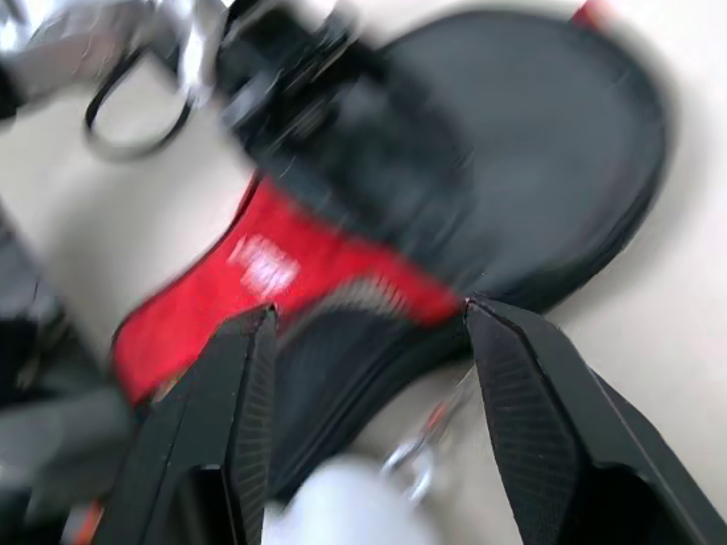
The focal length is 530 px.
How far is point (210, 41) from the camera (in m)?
0.23
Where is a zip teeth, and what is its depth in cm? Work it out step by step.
Position in the image: (373, 295)
Edges: (295, 320), (397, 291)
Size in pixels = √((397 - 295)² + (320 - 291)²) = 106 px
Real size ≈ 4.6 cm
Depth = focal length × real size / size in pixels = 530 × 4.6 / 106 = 23.0 cm
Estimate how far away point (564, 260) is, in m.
0.21
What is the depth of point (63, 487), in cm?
43.3
